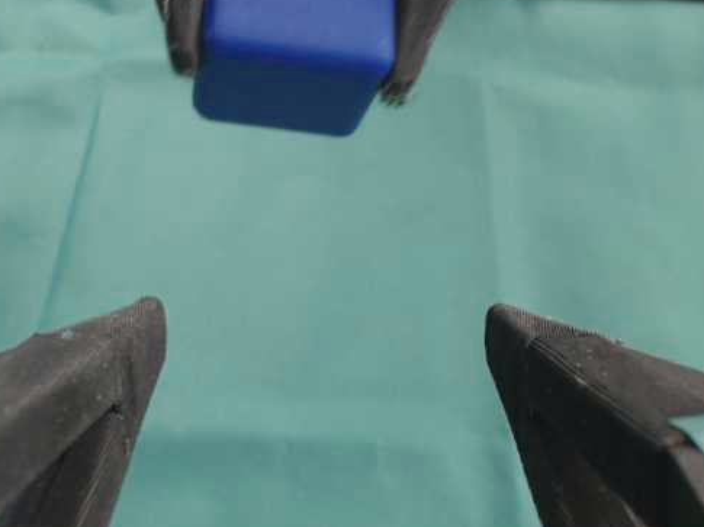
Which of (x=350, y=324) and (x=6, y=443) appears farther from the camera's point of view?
(x=350, y=324)

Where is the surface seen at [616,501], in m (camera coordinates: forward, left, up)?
(0.132, -0.038, -0.034)

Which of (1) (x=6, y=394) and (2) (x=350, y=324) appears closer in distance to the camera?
(1) (x=6, y=394)

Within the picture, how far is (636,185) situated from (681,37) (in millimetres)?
146

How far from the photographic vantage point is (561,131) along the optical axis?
579 millimetres

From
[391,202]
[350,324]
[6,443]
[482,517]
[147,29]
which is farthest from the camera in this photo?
[147,29]

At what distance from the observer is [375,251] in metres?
0.514

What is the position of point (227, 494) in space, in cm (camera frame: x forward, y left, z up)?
(42.4, 5.8, -10.7)

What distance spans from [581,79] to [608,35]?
5.0 cm

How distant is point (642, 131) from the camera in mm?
584

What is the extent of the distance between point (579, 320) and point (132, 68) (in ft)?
1.036

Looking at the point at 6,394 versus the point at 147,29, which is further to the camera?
the point at 147,29

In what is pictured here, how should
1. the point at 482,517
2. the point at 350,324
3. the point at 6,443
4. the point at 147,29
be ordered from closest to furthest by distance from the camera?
the point at 6,443 → the point at 482,517 → the point at 350,324 → the point at 147,29

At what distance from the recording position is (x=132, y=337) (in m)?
0.142

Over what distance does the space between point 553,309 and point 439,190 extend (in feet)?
0.323

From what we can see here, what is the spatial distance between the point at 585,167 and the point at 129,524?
0.334 m

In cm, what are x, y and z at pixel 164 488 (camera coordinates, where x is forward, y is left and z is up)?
(42.3, 8.7, -10.4)

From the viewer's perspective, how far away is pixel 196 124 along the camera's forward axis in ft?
1.840

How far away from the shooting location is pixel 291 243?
0.513 meters

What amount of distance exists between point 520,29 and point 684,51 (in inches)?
4.35

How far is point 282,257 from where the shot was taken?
0.507 m

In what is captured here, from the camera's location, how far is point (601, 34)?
0.635m

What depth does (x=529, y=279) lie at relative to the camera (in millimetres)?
510
